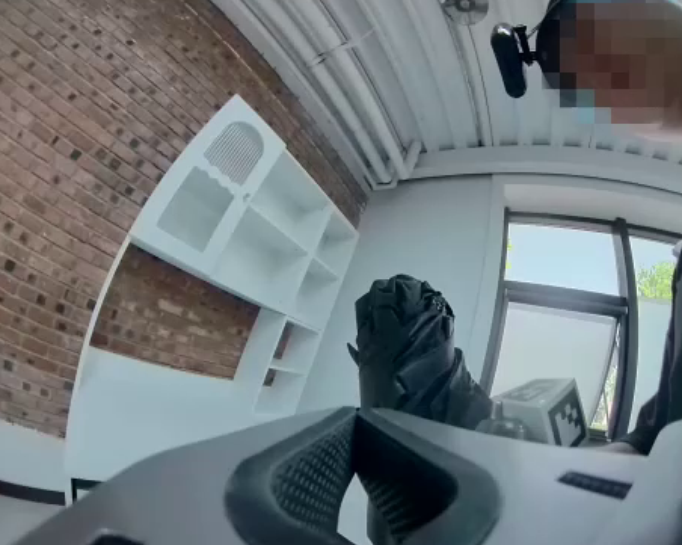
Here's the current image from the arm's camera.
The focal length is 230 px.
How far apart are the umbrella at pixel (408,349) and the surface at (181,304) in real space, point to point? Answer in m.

1.13

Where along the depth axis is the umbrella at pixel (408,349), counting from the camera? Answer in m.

0.15

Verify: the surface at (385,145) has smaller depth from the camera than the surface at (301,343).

No

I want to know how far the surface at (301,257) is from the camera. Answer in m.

1.18

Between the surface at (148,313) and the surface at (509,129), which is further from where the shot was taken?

surface at (509,129)

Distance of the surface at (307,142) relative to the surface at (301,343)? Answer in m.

1.33

